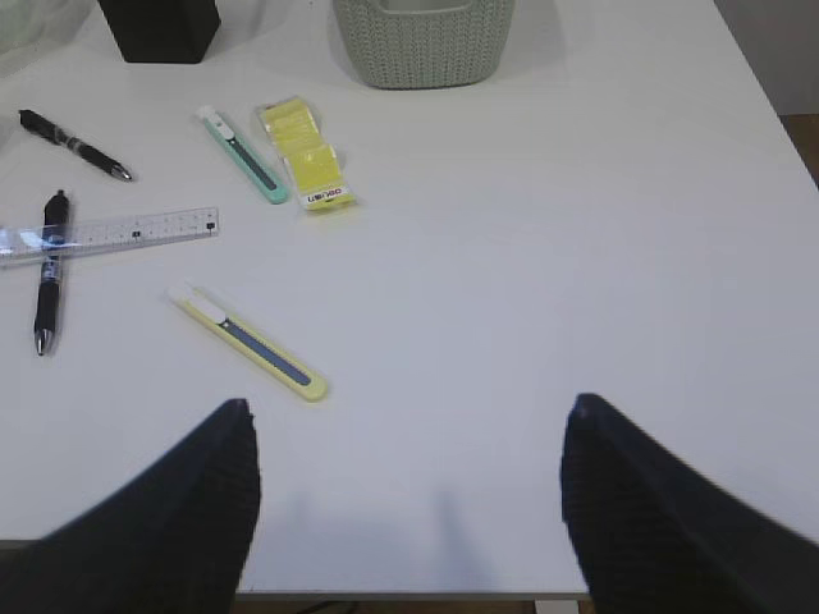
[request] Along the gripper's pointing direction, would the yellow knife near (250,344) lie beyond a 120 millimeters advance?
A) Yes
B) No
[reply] A
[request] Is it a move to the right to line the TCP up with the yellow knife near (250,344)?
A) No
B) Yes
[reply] A
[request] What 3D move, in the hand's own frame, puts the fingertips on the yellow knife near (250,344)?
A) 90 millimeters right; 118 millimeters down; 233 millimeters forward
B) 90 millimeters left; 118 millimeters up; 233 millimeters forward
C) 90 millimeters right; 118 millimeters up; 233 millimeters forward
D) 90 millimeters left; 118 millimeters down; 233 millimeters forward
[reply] D
